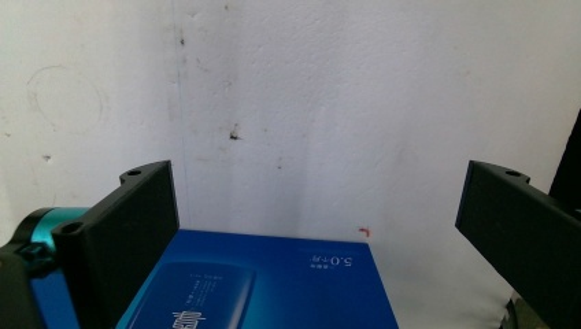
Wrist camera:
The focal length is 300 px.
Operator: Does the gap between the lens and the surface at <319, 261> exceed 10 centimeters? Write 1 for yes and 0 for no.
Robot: 1
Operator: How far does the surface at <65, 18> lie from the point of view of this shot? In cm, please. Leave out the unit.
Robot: 20.6
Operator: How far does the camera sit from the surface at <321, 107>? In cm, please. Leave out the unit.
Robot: 22.3
